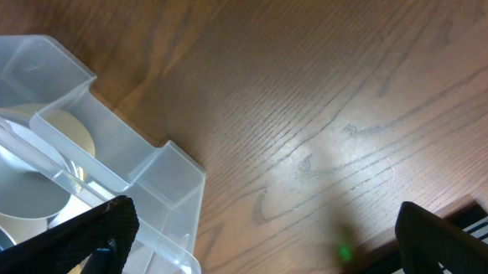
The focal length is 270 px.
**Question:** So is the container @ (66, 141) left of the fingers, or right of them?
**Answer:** Left

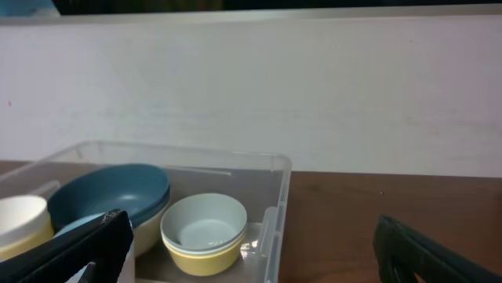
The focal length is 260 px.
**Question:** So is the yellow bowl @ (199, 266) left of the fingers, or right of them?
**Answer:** Left

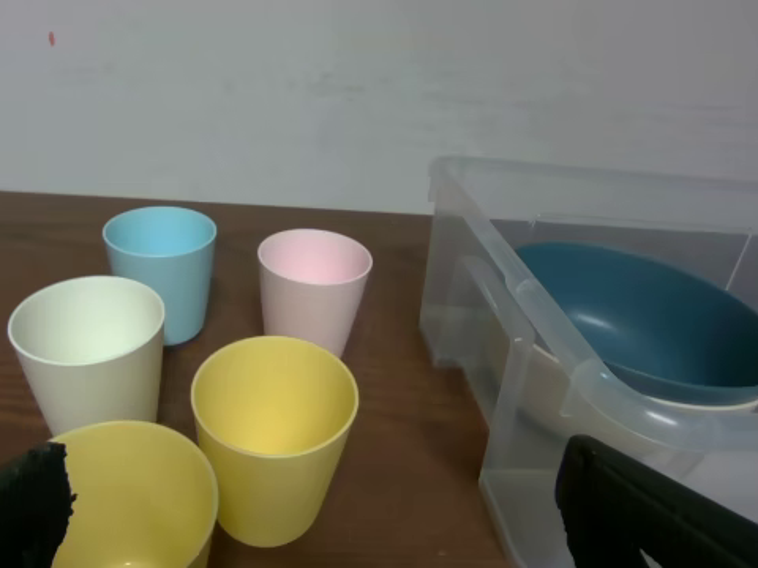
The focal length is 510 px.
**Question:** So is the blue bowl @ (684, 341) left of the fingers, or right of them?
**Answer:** Right

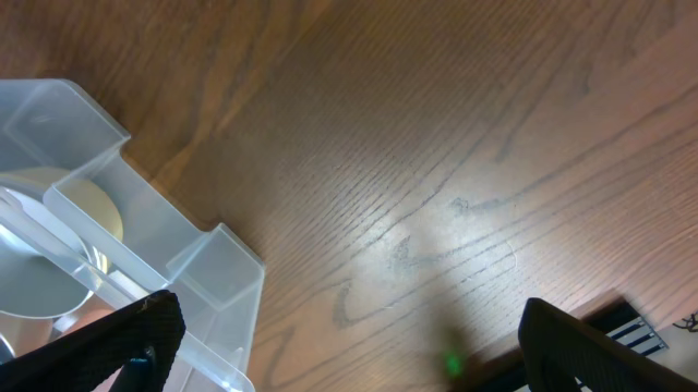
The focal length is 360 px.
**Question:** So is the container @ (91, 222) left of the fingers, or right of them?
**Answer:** Left

